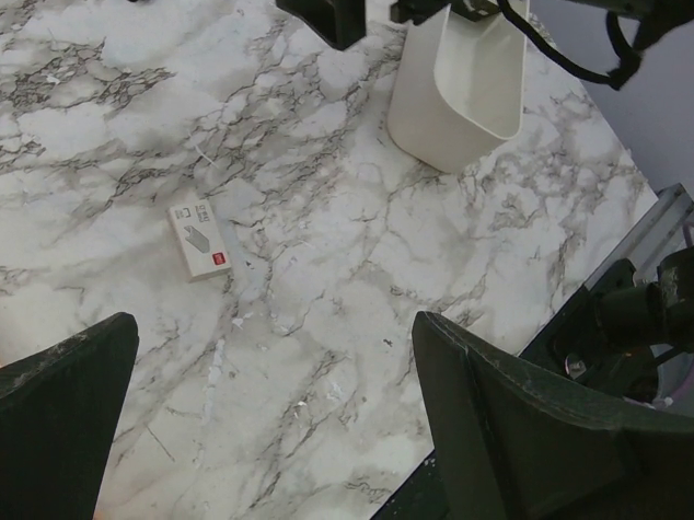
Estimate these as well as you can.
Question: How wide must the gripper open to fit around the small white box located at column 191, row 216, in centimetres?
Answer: 3.0 centimetres

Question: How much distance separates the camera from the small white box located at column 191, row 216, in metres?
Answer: 0.340 metres

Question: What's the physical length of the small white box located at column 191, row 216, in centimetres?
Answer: 5.6 centimetres

